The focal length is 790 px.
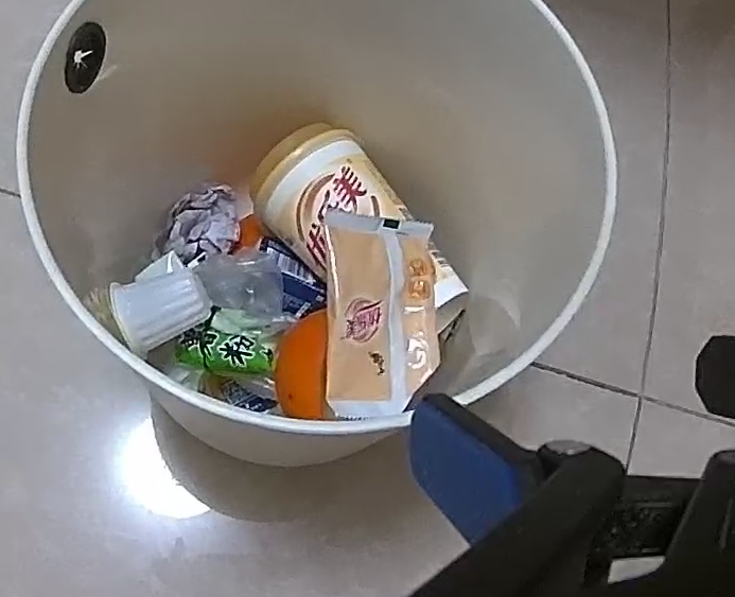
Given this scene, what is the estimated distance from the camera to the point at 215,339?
41.5 cm

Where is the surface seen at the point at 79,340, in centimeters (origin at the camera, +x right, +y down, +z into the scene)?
(-18.8, 3.0, 49.8)

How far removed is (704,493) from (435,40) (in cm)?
31.9

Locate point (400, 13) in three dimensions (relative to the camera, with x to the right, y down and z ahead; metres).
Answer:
(0.020, -0.138, 0.372)

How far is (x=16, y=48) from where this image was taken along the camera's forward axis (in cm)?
56.4

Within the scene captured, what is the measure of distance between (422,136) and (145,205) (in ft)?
0.56

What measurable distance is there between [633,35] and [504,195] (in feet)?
1.19

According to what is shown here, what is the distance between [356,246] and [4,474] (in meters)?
0.27

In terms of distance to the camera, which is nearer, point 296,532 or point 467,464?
point 467,464

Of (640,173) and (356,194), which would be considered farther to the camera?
(640,173)

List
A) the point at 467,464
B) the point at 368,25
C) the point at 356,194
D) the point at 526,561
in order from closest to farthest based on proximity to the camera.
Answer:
the point at 526,561, the point at 467,464, the point at 368,25, the point at 356,194

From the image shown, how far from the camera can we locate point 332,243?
38.6 cm

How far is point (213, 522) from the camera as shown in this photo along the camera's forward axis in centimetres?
47.6

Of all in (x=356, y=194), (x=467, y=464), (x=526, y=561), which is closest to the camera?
(x=526, y=561)

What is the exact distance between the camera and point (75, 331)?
500mm

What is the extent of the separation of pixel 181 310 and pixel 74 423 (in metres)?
0.14

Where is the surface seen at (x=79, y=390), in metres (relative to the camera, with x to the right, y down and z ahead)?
(-0.184, 0.062, 0.487)

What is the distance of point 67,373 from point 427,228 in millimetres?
252

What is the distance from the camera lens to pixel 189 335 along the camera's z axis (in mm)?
416

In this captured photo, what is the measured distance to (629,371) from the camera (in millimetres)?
554

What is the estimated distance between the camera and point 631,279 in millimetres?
573

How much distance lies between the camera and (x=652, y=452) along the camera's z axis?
540 millimetres

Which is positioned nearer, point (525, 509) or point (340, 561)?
point (525, 509)
